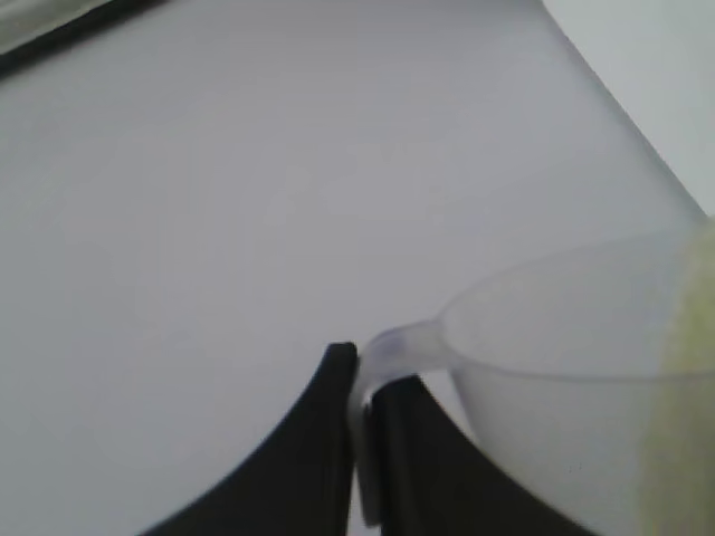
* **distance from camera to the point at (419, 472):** 7.5 centimeters
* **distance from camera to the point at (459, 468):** 7.6 centimeters
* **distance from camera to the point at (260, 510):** 6.5 centimeters
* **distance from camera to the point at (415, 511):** 6.5 centimeters
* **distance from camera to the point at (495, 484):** 7.3 centimeters
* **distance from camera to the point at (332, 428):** 8.7 centimeters
